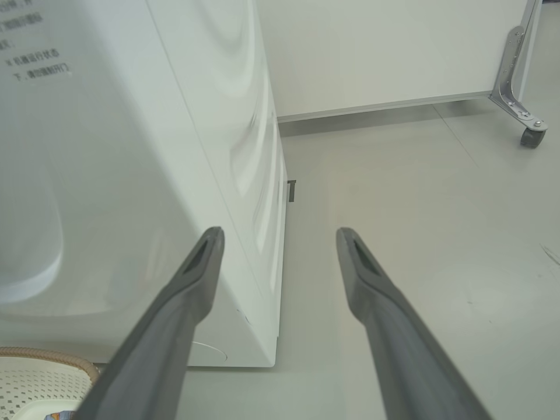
Say how far the spot at [235, 228] is from the spot at [55, 297].
A) 17.5cm
B) 24.9cm
A
what depth is the spot at [513, 370] at
A) 35.0cm
B) 17.6cm
A
The spot at [282, 220] further away than the spot at [55, 297]?
A) No
B) Yes
B
checking depth order, the spot at [235, 228] or the spot at [134, 185] nearer the camera?
A) the spot at [235, 228]
B) the spot at [134, 185]
B
What is the distance between the spot at [98, 146] and the spot at [513, 370], measured point to point?
A) 49.6cm
B) 10.6cm
C) 22.9cm
A
I need to know: is the spot at [98, 146] over 6.6cm from the camera?
A) Yes
B) No
A
I want to know how far the spot at [125, 221] is from the camera.
A) 31.2cm
B) 17.4cm
B
